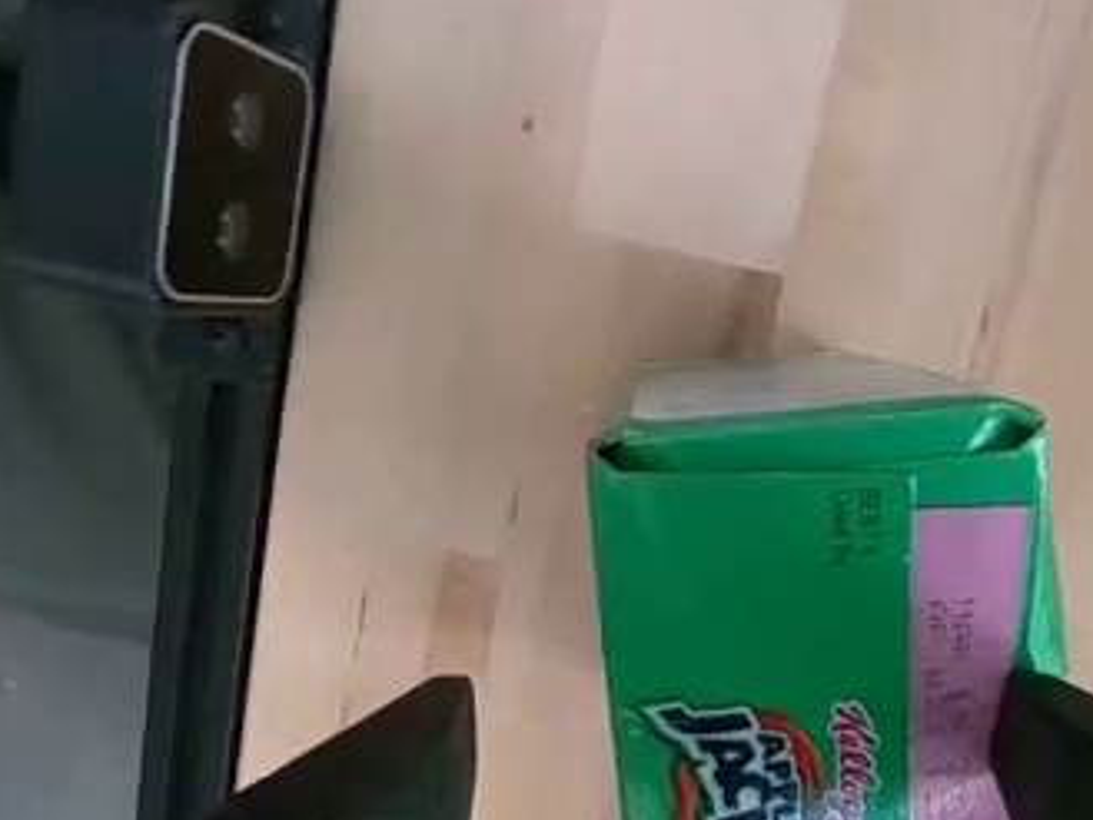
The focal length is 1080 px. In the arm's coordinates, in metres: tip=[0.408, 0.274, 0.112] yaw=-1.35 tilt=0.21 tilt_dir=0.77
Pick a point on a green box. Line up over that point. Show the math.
Green box: pixel (832, 599)
Going straight down, the gripper lands at: (753, 717)
Offset right in the picture ≈ 0.007 m
Offset up in the picture ≈ 0.014 m
Picture right, in the arm's axes = (cos(yaw), sin(yaw)) = (cos(-1.35), sin(-1.35)) = (0.219, -0.976)
Picture up, in the arm's axes = (-sin(yaw), cos(yaw)) = (0.976, 0.219)
Move = offset right × picture right + offset up × picture up = 0.007 × (0.219, -0.976) + 0.014 × (0.976, 0.219) = (0.015, -0.004) m
Target = tip + move = (0.408, 0.274) + (0.015, -0.004) = (0.423, 0.270) m
Distance to move = √(0.015² + (-0.004)²) = 0.016 m
Lined up already (within 0.02 m)? 0.016 < 0.02, so yes
